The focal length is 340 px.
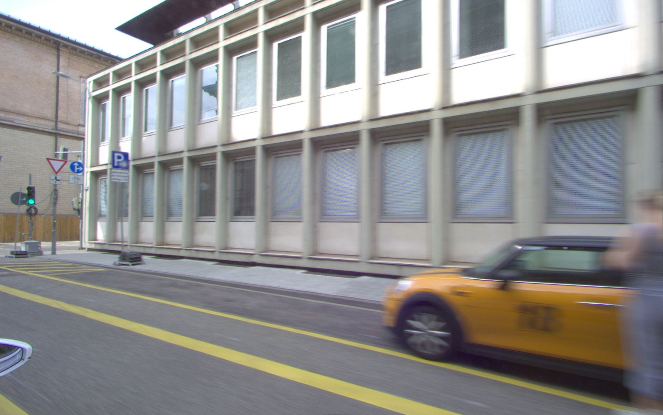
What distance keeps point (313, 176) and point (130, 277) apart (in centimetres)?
583

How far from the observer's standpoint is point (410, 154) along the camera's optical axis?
8.99 m

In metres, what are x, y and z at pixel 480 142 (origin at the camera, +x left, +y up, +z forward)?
(-3.54, 1.64, 8.07)

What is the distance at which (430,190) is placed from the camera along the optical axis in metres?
8.64

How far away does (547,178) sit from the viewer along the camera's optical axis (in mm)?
7306

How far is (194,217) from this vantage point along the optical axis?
13.5 meters

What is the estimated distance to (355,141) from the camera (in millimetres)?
9819

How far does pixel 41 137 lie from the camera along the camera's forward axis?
31.0 metres

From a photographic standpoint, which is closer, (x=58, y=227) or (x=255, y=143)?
(x=255, y=143)

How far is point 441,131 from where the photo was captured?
825cm

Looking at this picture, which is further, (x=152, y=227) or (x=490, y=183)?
(x=152, y=227)

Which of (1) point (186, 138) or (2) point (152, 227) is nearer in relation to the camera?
(1) point (186, 138)

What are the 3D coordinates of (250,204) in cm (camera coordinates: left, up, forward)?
(385, 40, 1598)

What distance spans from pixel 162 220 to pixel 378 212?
9.88 meters

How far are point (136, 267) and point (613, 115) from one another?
1319 cm

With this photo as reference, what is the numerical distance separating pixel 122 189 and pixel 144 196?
201cm

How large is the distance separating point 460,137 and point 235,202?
801 cm

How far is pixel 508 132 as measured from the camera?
777 cm

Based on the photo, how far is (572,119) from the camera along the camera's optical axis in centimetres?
712

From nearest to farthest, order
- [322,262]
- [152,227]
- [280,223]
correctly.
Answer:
[322,262]
[280,223]
[152,227]

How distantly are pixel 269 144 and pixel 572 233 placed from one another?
8.51 metres

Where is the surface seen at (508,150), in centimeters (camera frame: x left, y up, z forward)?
(-402, 138, 772)

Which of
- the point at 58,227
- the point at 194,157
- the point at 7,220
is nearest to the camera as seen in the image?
the point at 194,157
